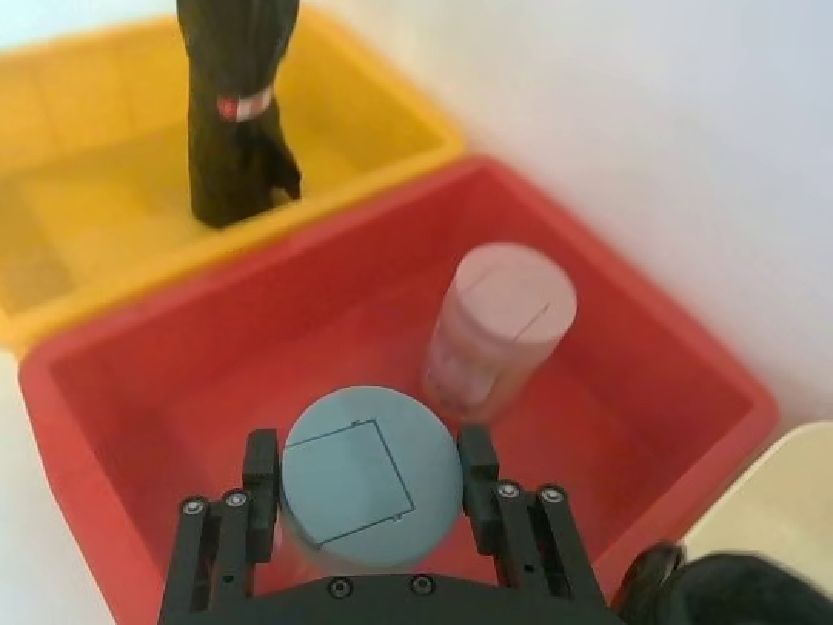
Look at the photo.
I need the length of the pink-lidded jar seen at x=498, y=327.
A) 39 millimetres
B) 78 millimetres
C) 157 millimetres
B)
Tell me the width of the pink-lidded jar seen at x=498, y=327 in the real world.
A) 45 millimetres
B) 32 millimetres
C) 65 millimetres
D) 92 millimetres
A)
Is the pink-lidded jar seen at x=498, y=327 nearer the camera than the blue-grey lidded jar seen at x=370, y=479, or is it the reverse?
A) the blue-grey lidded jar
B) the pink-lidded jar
A)
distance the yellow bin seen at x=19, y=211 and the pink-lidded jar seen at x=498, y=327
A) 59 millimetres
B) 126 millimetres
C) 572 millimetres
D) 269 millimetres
D)
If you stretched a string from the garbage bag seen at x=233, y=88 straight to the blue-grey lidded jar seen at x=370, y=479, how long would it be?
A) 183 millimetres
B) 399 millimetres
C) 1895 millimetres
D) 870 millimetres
A)
